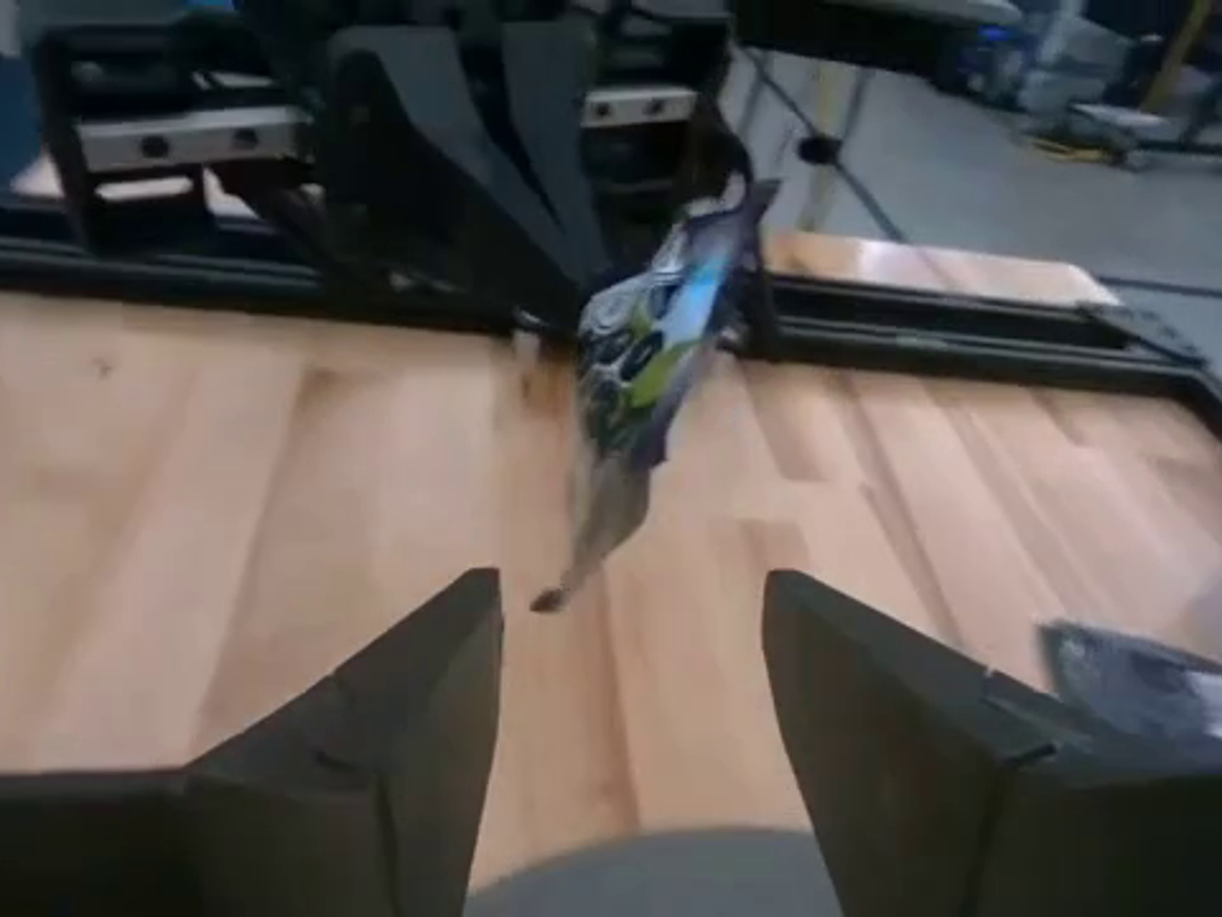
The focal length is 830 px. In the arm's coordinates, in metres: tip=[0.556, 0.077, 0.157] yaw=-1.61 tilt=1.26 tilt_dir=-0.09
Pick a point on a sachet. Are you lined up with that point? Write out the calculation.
Sachet: pixel (647, 345)
Where the gripper would land, going straight down: below the image
Gap right in the image ≈ 0.001 m
Gap up in the image ≈ 0.046 m
Image right, in the arm's axes = (cos(yaw), sin(yaw)) = (cos(-1.61), sin(-1.61)) = (-0.039, -0.999)
Image up, in the arm's axes = (-sin(yaw), cos(yaw)) = (0.999, -0.039)
Move = gap right × image right + gap up × image up = 0.001 × (-0.039, -0.999) + 0.046 × (0.999, -0.039) = (0.046, -0.003) m
New position = tip + move = (0.556, 0.077) + (0.046, -0.003) = (0.602, 0.074) m
Length of the move = √(0.046² + (-0.003)²) = 0.046 m
Lined up (within 0.02 m)? 0.046 ≥ 0.02, so no
